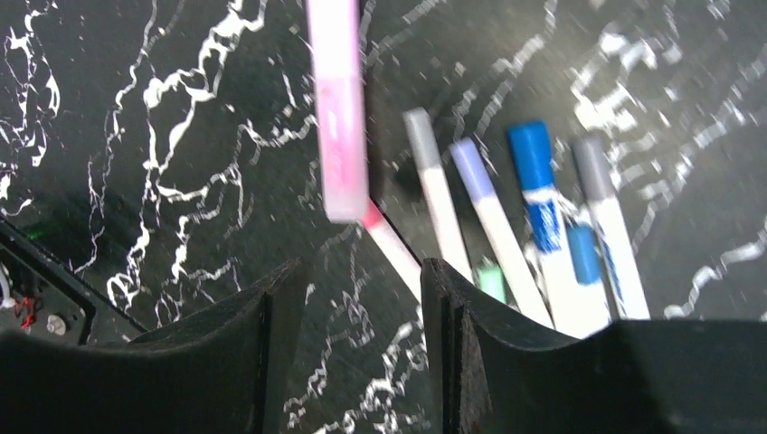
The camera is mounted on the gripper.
(1) Taking depth into account, what's the distance between the grey cap at pixel [416, 117] and the pink marker at pixel [350, 142] (cm)?
Solution: 4 cm
(2) How big is the protruding cap at pixel [528, 136] along its longest side (cm)?
Solution: 3 cm
(3) For this image, determine the depth of the pink marker at pixel [350, 142]. Answer in cm.
Solution: 20 cm
